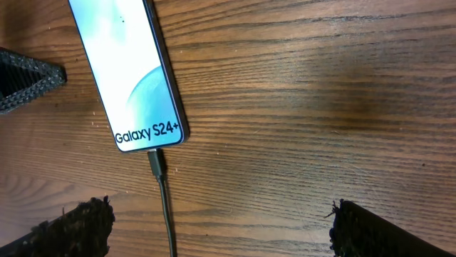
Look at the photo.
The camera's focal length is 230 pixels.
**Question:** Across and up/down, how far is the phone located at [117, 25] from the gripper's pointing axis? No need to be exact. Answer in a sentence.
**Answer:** The gripper should go 8cm to the left and 7cm up.

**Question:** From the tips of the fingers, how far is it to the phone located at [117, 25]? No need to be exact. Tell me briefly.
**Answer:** Close to 15cm.

